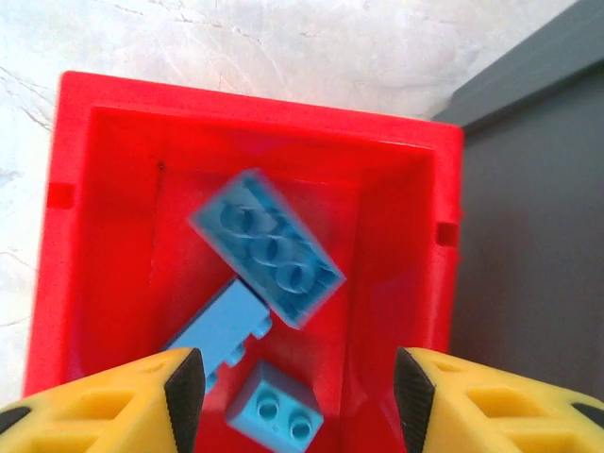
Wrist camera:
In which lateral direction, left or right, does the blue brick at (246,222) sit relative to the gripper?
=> left
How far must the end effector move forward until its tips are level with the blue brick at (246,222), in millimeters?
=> 68
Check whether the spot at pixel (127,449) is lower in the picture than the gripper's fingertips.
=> yes
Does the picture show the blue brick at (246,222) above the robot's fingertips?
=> yes
